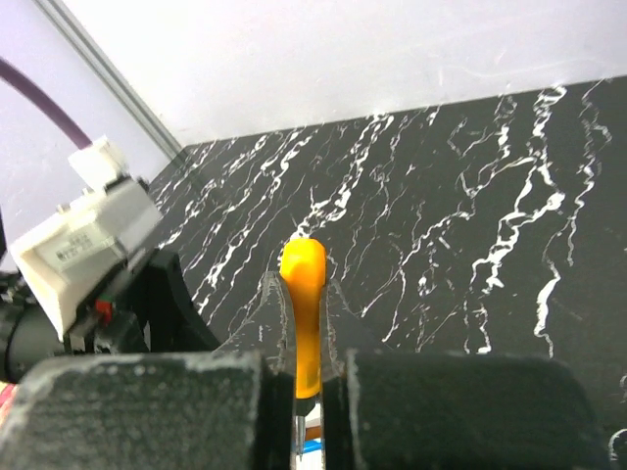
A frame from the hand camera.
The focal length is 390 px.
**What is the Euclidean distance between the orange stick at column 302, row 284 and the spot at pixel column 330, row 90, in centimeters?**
50.6 cm

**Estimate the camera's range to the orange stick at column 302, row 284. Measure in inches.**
5.0 in

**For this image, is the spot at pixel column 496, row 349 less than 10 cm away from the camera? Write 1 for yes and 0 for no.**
0

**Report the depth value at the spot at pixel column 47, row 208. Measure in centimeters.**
70.3 cm

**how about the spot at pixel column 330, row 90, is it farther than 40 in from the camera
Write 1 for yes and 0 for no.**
0

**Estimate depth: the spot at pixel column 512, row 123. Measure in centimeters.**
41.7 cm

